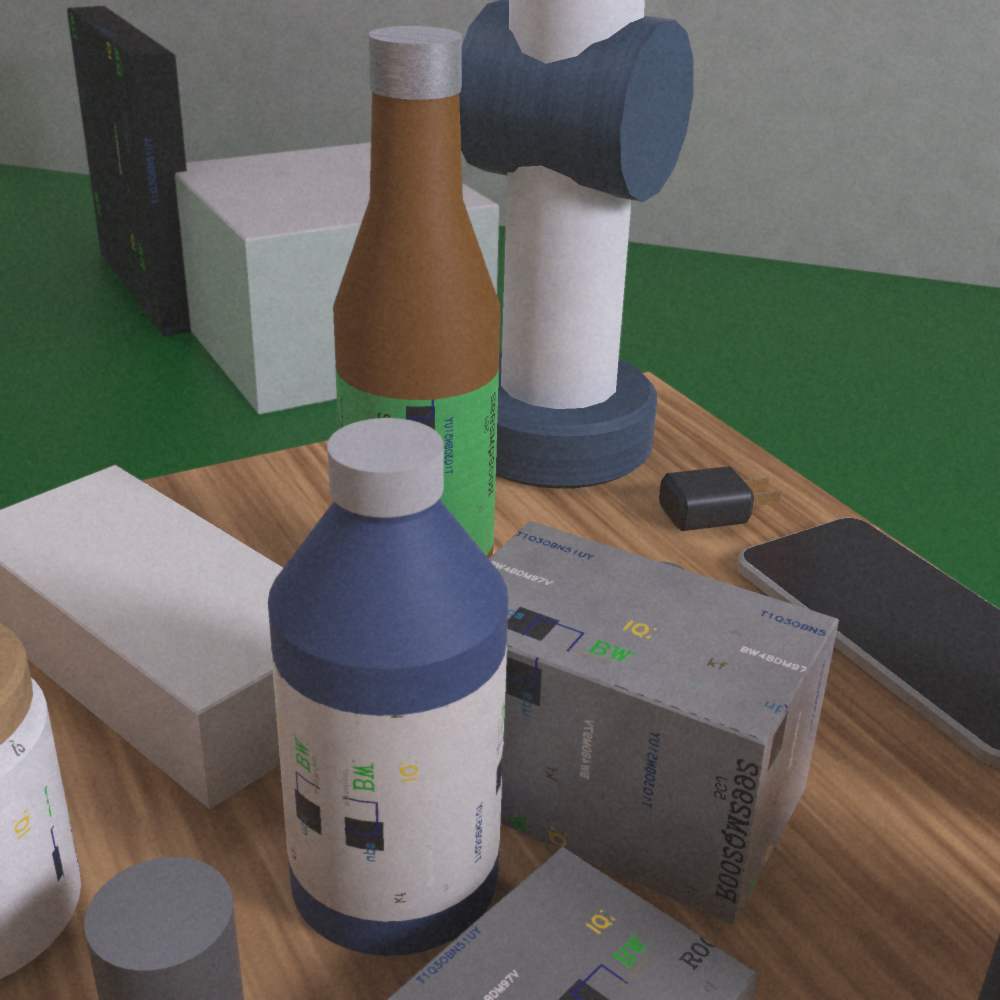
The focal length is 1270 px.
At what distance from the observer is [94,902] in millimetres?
329

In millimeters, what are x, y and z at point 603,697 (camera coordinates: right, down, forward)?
(31, 59, 376)

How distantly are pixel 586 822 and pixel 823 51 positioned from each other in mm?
2854

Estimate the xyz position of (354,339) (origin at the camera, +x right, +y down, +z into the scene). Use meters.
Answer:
(-0.050, -0.056, 0.438)

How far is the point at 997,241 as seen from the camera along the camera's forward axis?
301.1 cm

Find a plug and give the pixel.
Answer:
(712,497)

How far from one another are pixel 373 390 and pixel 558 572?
0.091 m

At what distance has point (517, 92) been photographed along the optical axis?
1.784 ft

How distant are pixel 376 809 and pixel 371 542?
0.078 metres

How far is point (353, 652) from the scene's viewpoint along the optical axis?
1.062ft

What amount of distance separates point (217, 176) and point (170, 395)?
1.484 ft

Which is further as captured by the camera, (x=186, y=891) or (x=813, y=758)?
(x=813, y=758)

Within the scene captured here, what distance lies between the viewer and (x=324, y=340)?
2.361 m

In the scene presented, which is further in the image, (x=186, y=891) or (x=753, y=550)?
(x=753, y=550)

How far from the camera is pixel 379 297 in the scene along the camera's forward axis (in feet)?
1.408

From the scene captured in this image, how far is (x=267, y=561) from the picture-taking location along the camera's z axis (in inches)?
18.98

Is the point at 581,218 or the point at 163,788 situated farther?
the point at 581,218

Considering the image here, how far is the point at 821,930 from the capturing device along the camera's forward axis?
39.0 centimetres

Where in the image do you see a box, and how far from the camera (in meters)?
(655, 715), 0.369 meters
